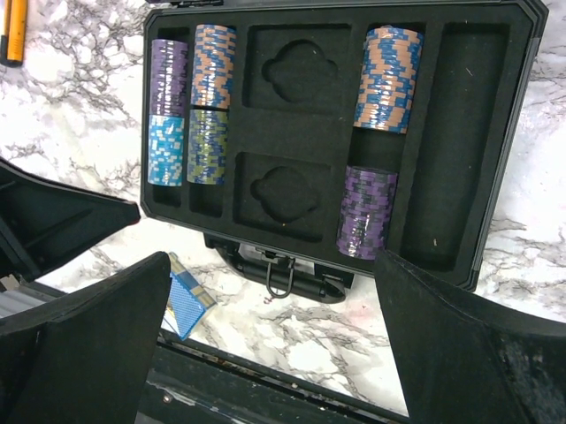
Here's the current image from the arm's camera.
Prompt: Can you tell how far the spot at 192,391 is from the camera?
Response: 47.4 centimetres

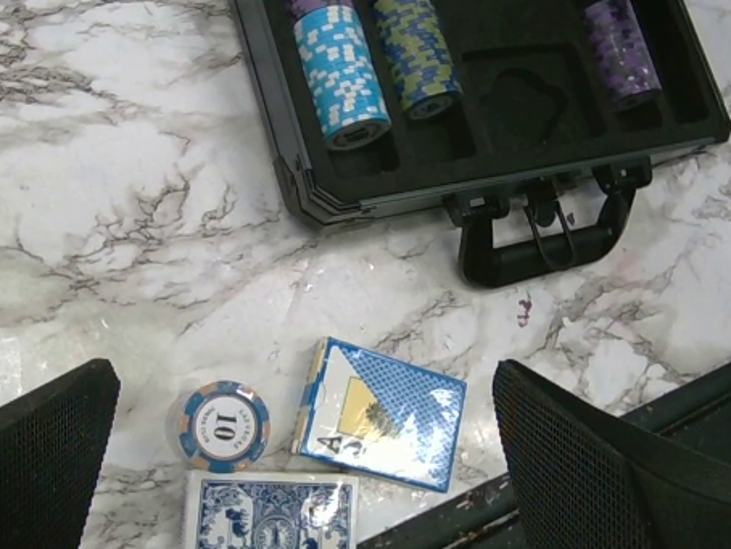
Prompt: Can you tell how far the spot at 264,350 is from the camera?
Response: 35.4 centimetres

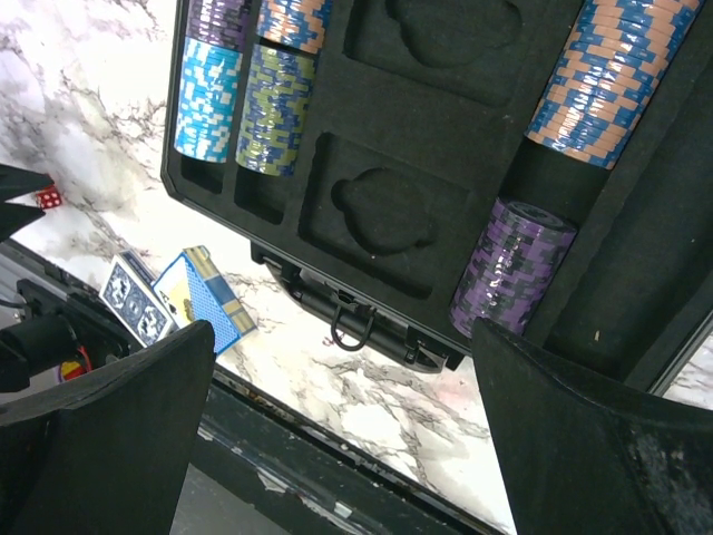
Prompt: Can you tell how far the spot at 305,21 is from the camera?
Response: 21.9 centimetres

